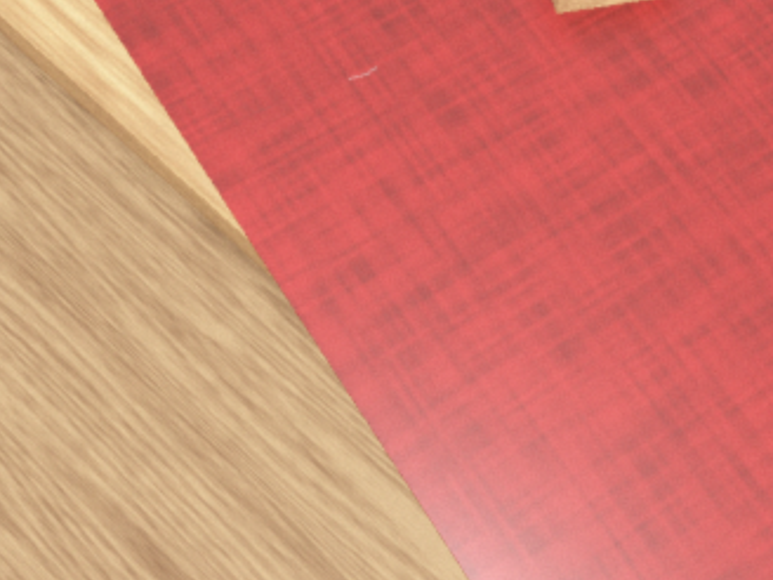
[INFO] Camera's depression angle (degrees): 69
